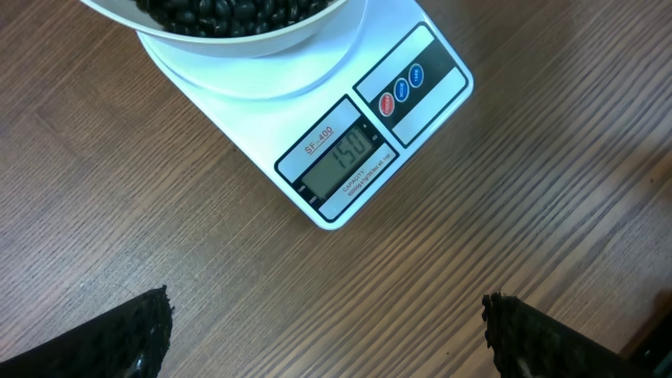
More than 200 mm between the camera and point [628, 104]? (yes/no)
Yes.
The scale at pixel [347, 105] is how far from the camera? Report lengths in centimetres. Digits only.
22.3
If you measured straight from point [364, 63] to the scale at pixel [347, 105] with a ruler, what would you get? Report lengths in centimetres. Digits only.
3.0
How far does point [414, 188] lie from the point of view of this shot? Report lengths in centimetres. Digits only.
25.5
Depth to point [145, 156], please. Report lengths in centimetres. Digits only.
22.8
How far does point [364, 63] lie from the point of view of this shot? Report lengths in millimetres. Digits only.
222
